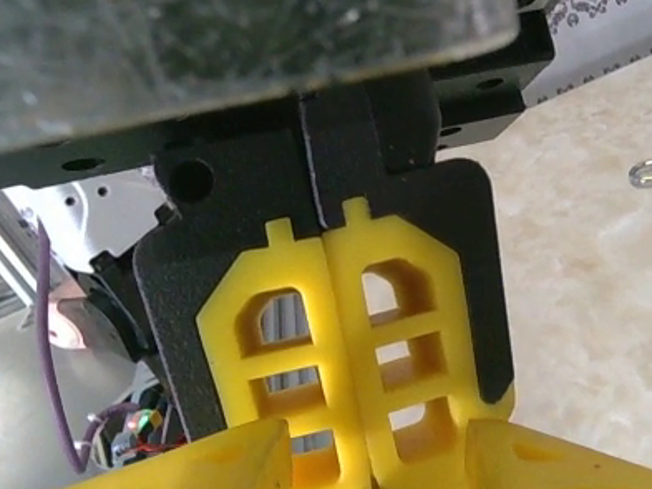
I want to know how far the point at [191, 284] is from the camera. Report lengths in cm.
The camera is 9.8 centimetres from the point at [191, 284].
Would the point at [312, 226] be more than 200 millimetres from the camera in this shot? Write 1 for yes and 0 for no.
0
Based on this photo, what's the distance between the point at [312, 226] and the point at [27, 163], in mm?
About 43 millimetres apart.
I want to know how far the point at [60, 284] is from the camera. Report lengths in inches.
Roughly 25.7 inches.
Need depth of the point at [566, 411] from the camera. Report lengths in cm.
About 35.0 centimetres.
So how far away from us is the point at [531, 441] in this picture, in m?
Roughly 0.082 metres from the viewpoint.
